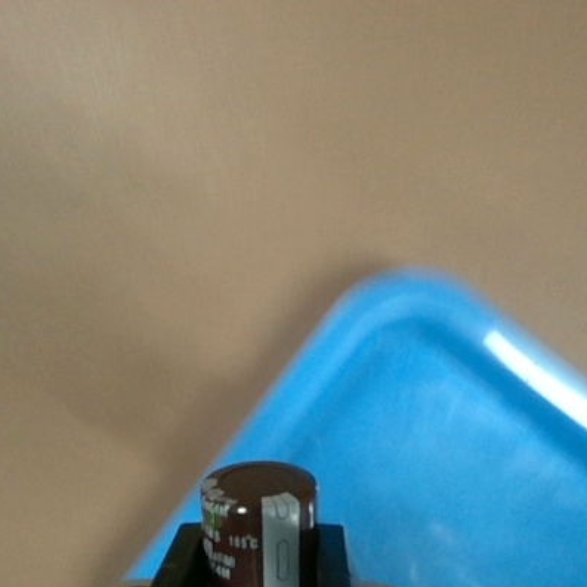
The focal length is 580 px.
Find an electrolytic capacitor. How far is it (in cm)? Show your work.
Position in the image: (256, 549)
Opposite edges: (208, 568), (315, 567)
Span in pixels = √((315 - 208)² + (568 - 567)²) = 107 px
Physical span ≈ 2.6 cm
Depth = focal length · physical span / span in pixels = 580 · 2.6 / 107 = 14.1 cm
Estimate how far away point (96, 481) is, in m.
0.26
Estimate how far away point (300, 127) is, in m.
0.24
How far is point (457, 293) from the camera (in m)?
0.21
